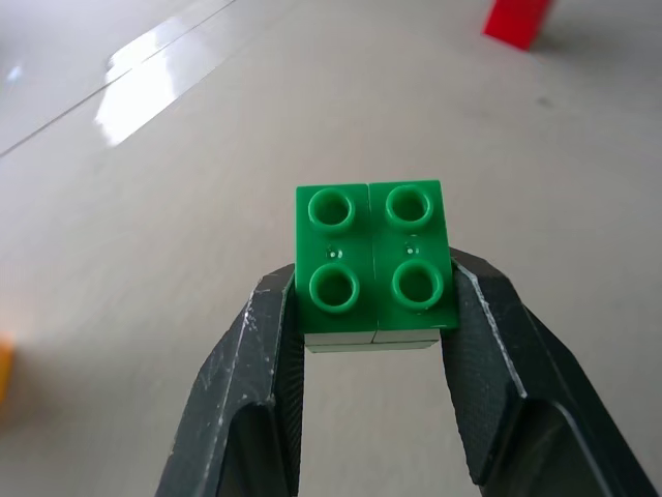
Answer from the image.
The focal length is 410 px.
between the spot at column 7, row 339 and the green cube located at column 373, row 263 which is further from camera The spot at column 7, row 339.
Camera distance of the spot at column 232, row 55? Around 251 mm.
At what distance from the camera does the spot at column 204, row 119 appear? Around 220 mm.
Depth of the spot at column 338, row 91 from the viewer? Around 233 mm.
